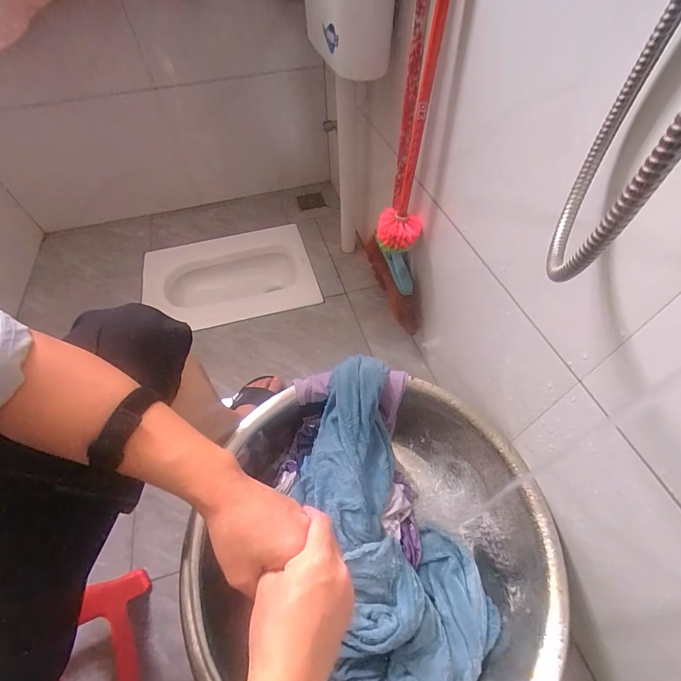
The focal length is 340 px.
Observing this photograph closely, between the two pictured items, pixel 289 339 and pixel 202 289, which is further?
pixel 202 289

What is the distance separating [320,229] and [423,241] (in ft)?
2.08

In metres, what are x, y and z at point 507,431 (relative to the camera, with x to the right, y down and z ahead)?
(0.295, 0.161, 0.603)

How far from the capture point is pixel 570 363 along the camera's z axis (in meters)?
0.44

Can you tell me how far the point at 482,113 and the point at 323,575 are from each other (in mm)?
615

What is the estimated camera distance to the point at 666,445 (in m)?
0.34

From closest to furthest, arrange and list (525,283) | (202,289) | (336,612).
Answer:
1. (336,612)
2. (525,283)
3. (202,289)

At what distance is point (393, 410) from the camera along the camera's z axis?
702 mm

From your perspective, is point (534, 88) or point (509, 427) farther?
point (509, 427)

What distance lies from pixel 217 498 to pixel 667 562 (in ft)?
1.60

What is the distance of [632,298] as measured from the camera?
336mm

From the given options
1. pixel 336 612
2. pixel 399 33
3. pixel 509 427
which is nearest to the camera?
pixel 336 612

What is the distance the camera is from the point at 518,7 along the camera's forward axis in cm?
39.9

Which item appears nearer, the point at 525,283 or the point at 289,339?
the point at 525,283

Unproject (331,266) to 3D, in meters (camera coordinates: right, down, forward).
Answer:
(-0.031, -0.253, 1.170)

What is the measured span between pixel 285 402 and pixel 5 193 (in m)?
1.23

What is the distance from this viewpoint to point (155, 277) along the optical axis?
47.92 inches

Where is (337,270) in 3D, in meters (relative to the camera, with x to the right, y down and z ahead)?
(-0.010, -0.236, 1.142)

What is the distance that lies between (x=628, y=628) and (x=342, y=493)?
422 millimetres

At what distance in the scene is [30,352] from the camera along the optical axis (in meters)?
0.28

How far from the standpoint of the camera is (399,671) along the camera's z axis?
1.481ft

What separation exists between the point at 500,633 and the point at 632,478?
34.4cm

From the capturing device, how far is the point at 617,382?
0.38 metres
